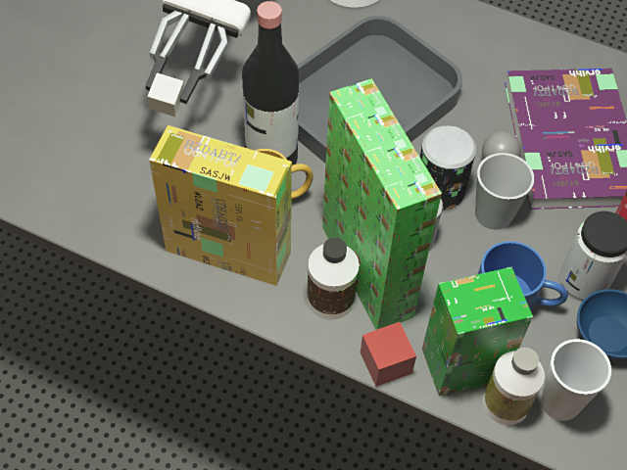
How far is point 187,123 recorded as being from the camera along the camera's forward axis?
5.079 feet

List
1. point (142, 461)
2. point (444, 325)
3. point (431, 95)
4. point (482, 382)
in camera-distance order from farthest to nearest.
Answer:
point (142, 461) > point (431, 95) > point (482, 382) > point (444, 325)

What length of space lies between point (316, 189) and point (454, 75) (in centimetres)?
29.1

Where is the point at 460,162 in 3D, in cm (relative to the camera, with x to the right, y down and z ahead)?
(19.9, -9.9, 138.4)

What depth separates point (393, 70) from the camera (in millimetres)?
1611

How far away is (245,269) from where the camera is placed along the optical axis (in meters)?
1.392

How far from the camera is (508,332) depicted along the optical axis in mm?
1206

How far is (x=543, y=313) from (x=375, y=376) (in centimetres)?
25.6

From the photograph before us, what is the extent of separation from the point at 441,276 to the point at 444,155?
16.8cm

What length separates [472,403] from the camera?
4.310 feet

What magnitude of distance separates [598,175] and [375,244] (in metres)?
0.426

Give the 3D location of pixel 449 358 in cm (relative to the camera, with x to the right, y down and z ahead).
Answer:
(16.3, 14.9, 123.0)

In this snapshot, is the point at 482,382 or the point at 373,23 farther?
the point at 373,23

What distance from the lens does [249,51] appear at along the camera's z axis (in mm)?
1630

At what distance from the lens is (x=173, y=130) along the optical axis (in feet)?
4.169

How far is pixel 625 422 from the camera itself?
4.281 ft

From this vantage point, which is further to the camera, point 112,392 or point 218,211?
point 112,392
